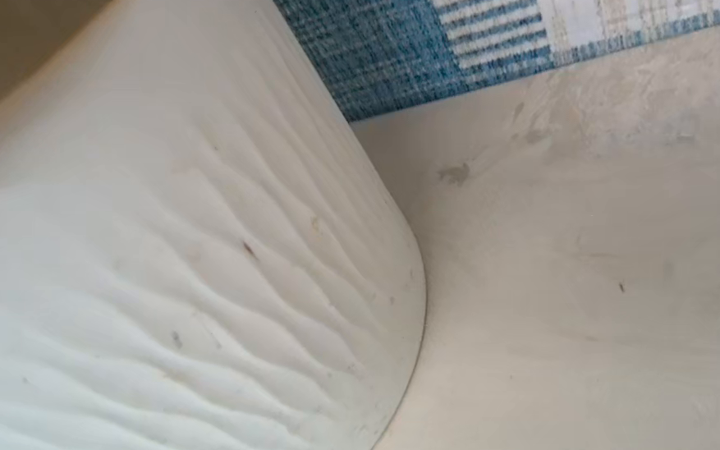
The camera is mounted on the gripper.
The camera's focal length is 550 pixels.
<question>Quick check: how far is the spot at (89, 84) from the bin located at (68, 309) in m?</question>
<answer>0.056 m</answer>
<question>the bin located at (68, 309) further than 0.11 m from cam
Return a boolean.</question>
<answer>true</answer>
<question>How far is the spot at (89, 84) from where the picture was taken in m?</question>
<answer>0.139 m</answer>
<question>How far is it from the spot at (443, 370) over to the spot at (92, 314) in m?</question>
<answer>0.190 m</answer>
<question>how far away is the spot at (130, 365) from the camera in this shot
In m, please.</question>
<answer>0.179 m</answer>
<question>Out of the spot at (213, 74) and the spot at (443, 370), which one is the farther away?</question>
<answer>the spot at (443, 370)</answer>
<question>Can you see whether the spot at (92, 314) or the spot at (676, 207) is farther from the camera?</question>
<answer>the spot at (676, 207)</answer>
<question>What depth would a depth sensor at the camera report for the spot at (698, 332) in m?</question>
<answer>0.246 m</answer>
